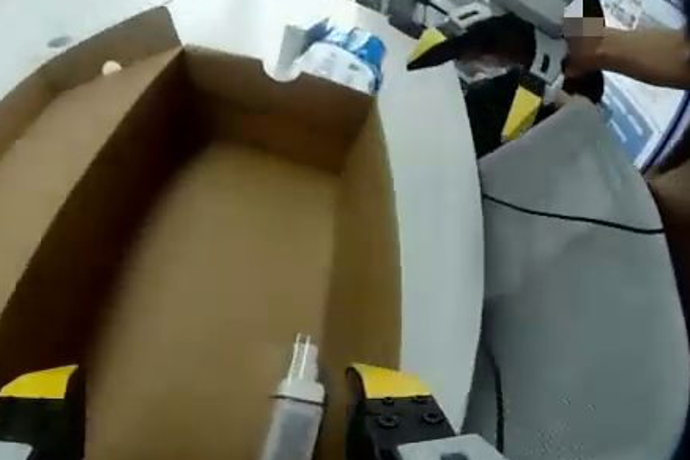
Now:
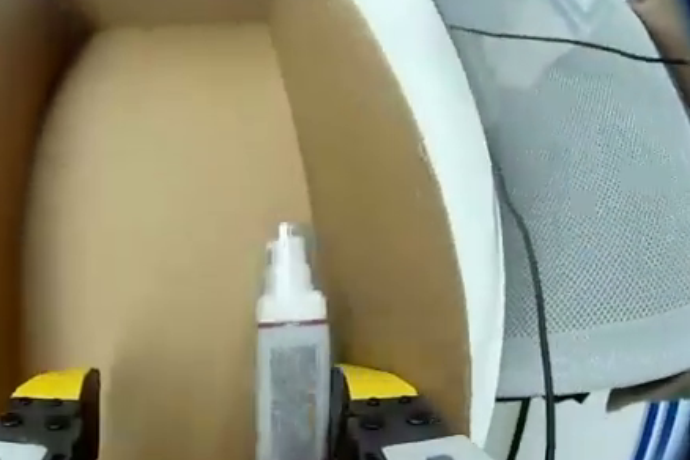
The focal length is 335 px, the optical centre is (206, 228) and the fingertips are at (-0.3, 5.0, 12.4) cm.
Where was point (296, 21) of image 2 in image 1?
[356, 187]
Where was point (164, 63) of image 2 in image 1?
[256, 187]
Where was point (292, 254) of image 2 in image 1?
[307, 355]
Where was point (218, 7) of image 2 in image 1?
[306, 153]
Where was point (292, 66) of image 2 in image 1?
[343, 219]
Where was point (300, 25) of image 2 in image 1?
[357, 191]
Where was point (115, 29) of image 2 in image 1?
[229, 142]
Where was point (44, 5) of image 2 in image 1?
[180, 105]
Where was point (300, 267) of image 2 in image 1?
[311, 364]
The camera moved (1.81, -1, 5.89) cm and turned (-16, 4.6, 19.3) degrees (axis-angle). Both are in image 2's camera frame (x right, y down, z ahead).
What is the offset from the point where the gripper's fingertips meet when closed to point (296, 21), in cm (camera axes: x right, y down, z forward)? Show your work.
Same point in image 1: (356, 187)
Lens distortion: too large to triangulate
Depth by eye ≈ 14.2 cm
Right of the camera ≈ 4.6 cm
Down from the camera ≈ -10.5 cm
Offset = (right, down, depth) − fingertips = (4.6, -10.5, 14.2) − (-0.3, 5.0, 12.4) = (4.9, -15.5, 1.8) cm
Would closing now pinch that exact spot? no
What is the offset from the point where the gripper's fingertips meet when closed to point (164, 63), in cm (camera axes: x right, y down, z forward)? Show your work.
Same point in image 1: (256, 187)
Lens distortion: too large to triangulate
Depth by eye ≈ 18.4 cm
Right of the camera ≈ -2.5 cm
Down from the camera ≈ -10.0 cm
Offset = (right, down, depth) − fingertips = (-2.5, -10.0, 18.4) − (-0.3, 5.0, 12.4) = (-2.2, -15.0, 6.0) cm
Would closing now pinch that exact spot? no
